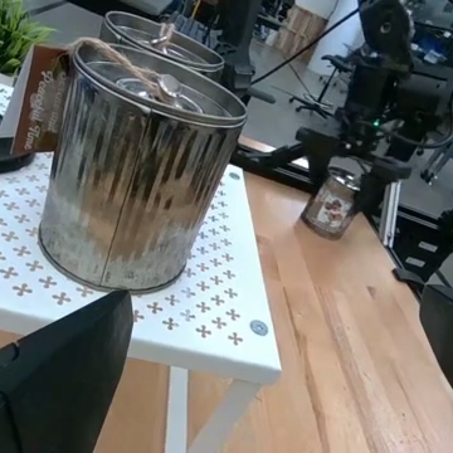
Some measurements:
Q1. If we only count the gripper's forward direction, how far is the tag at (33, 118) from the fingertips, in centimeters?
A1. 8.6 centimeters

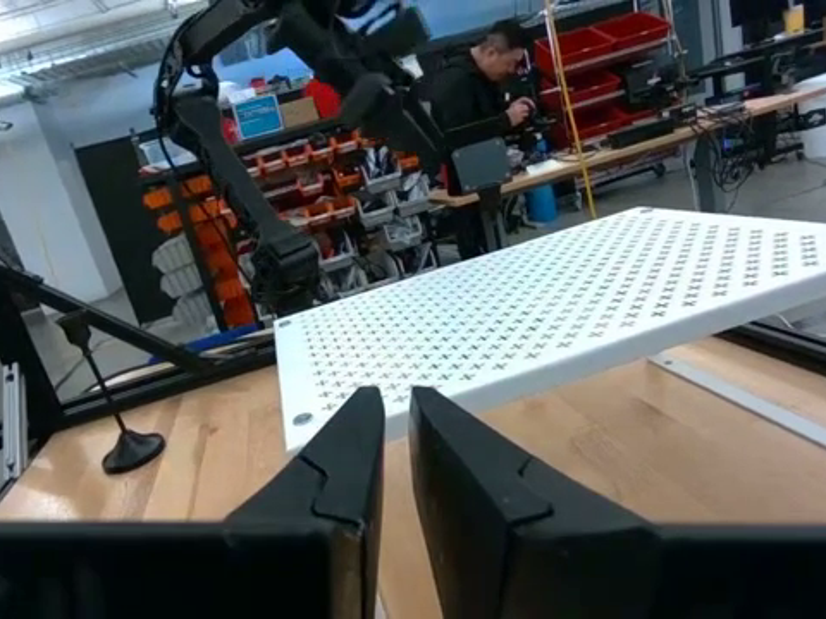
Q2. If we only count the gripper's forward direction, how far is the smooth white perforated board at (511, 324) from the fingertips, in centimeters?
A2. 18.4 centimeters

